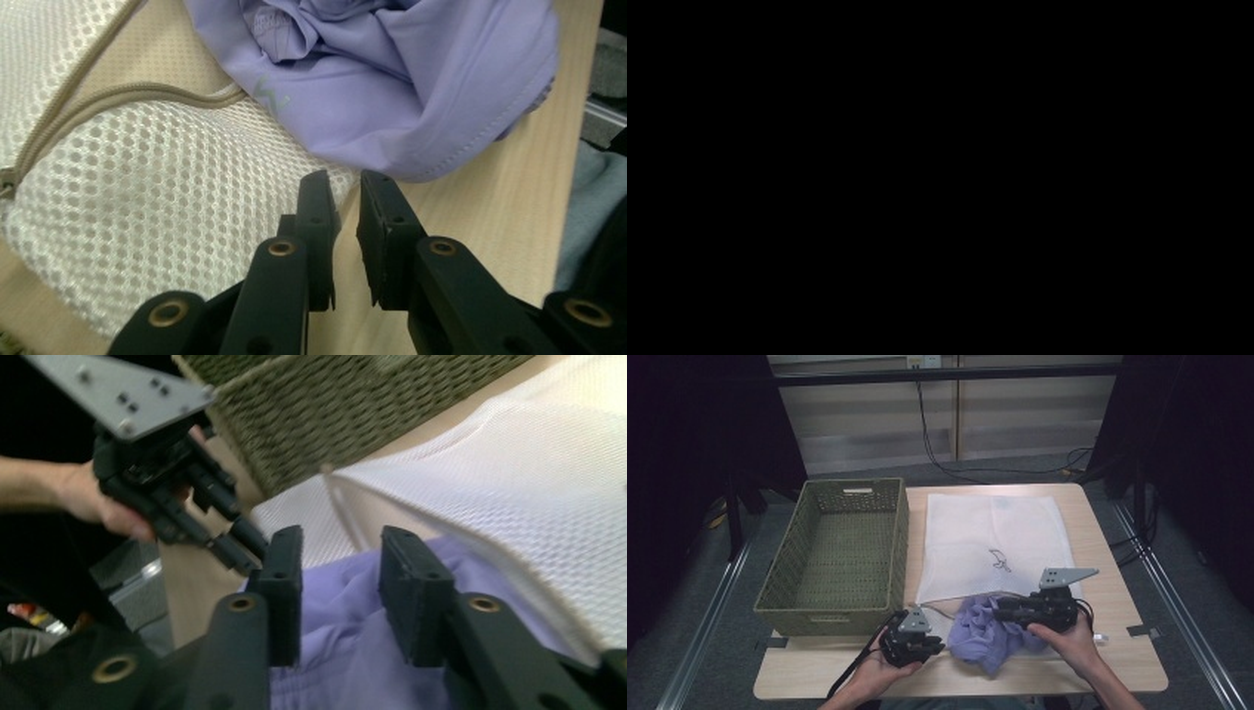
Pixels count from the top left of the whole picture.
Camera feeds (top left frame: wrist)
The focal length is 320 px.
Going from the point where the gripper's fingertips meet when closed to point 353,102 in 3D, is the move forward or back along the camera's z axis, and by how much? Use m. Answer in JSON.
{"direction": "forward", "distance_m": 0.036}

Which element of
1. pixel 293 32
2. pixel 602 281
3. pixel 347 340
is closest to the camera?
pixel 347 340

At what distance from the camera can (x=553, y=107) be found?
0.580 ft

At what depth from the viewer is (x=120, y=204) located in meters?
0.098

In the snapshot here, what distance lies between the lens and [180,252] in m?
0.092

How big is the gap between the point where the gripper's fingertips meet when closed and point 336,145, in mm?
24

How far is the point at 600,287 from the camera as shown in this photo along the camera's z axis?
19.2 centimetres

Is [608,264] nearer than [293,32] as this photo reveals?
No

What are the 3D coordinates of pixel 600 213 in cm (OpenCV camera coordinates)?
(19.2, 2.4, 21.4)

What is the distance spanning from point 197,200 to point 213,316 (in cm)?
4.8

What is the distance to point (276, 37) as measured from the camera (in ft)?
0.495

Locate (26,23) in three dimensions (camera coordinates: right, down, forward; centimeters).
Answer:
(-13.2, -7.1, 14.7)

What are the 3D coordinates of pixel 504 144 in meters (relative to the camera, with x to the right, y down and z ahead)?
(0.096, -0.017, 0.161)

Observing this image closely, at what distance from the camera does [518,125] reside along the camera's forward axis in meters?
0.168

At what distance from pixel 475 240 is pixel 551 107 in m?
0.100

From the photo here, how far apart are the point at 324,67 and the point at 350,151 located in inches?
2.47

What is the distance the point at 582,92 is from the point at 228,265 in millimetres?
216

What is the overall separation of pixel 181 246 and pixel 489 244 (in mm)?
121

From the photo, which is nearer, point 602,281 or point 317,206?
point 317,206

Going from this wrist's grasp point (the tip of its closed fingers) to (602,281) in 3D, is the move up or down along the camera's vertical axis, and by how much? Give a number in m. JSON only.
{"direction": "down", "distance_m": 0.055}

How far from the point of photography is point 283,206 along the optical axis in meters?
0.114

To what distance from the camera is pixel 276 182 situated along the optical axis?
0.121 m

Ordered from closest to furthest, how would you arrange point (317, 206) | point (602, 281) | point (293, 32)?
point (317, 206) < point (293, 32) < point (602, 281)

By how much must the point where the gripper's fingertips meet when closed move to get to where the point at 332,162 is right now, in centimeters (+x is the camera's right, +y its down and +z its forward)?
(-0.2, -1.4, 1.2)

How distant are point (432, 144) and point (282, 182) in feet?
0.184

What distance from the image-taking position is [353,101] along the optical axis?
149 mm
